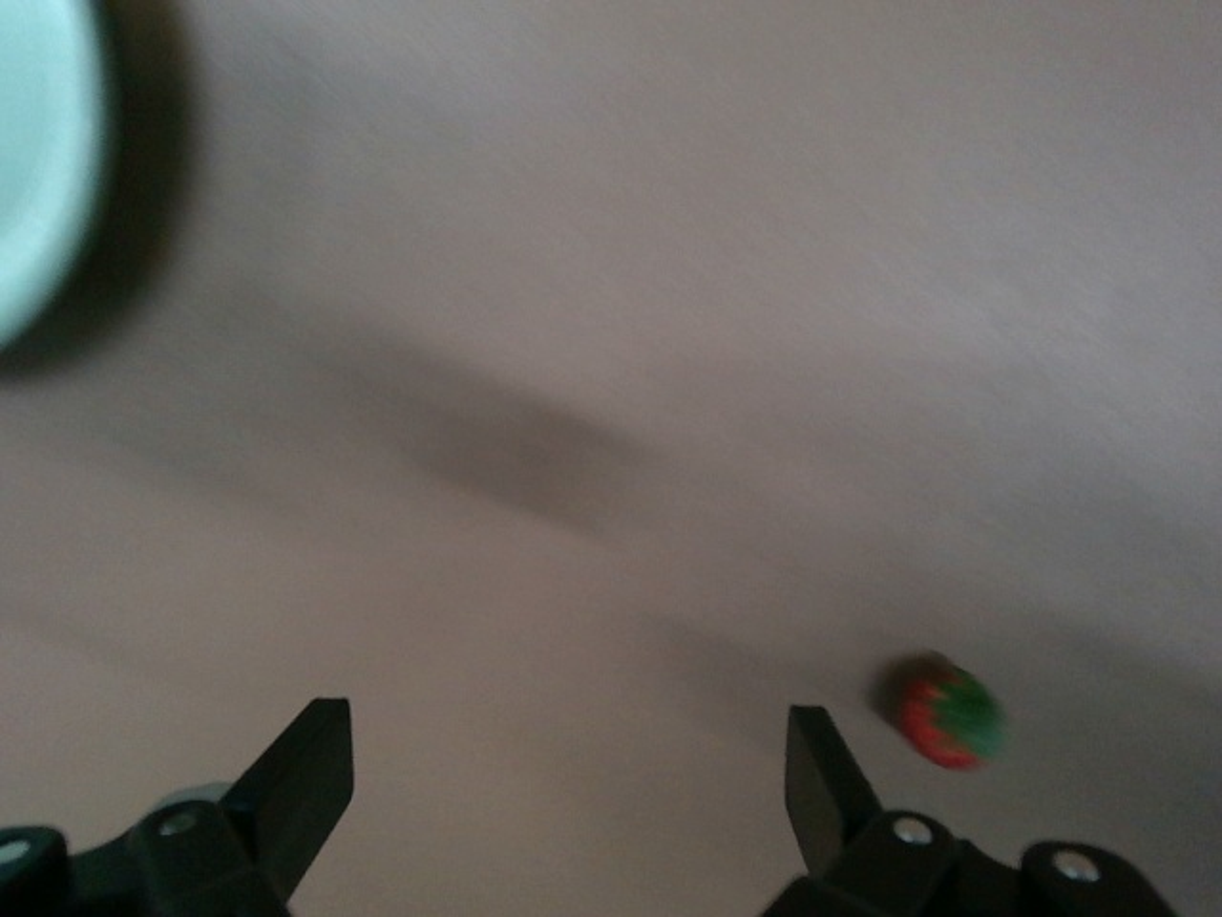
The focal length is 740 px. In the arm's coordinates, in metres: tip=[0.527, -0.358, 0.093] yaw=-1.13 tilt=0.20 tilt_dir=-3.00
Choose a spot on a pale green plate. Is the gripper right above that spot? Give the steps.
Pale green plate: at (52, 42)
Going straight down, the gripper lands at: (603, 566)
Error right in the image ≈ -0.138 m
Error up in the image ≈ 0.161 m
Image right, in the arm's axes = (cos(yaw), sin(yaw)) = (cos(-1.13), sin(-1.13)) = (0.427, -0.904)
Image up, in the arm's axes = (-sin(yaw), cos(yaw)) = (0.904, 0.427)
Move = error right * image right + error up * image up = -0.138 * (0.427, -0.904) + 0.161 * (0.904, 0.427) = (0.087, 0.193) m
Goal = tip + move = (0.527, -0.358) + (0.087, 0.193) = (0.614, -0.165) m
Length of the move = sqrt(0.087^2 + 0.193^2) = 0.212 m
Lined up (within 0.02 m)? 0.212 >= 0.02, so no
